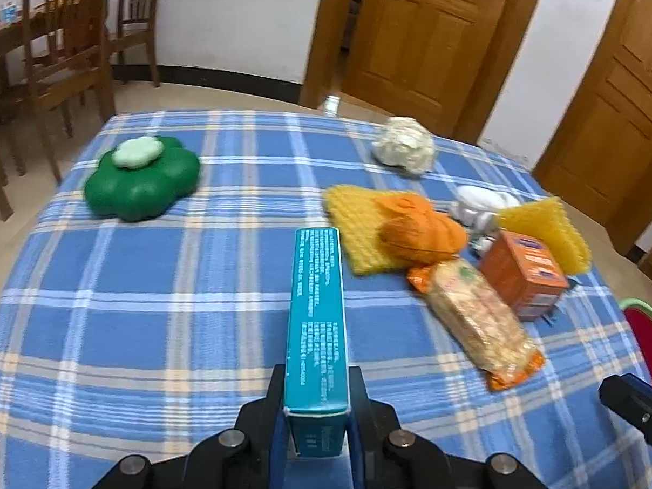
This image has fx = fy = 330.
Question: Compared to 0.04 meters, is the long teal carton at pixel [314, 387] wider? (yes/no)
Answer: no

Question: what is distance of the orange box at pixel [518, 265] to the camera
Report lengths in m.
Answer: about 0.187 meters

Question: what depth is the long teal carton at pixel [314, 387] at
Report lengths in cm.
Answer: about 9.6 centimeters

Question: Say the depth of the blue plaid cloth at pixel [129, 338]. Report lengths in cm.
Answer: about 15.9 centimeters

